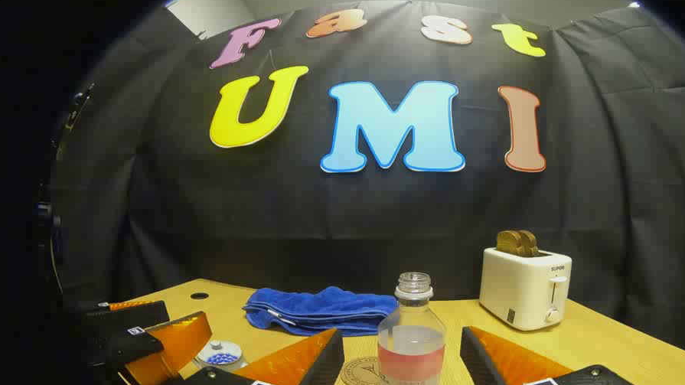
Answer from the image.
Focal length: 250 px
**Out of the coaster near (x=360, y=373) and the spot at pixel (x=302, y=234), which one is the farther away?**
spot at pixel (x=302, y=234)

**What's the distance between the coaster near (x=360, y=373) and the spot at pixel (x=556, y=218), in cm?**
64.3

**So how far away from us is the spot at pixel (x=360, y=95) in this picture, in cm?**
66.1

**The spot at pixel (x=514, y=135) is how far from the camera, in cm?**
54.4

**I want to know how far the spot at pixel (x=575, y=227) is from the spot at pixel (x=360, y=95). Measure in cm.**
75.1

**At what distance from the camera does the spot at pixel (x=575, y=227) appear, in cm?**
44.4

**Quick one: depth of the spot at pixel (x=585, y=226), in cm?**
43.1

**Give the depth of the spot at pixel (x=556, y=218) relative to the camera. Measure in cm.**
47.3

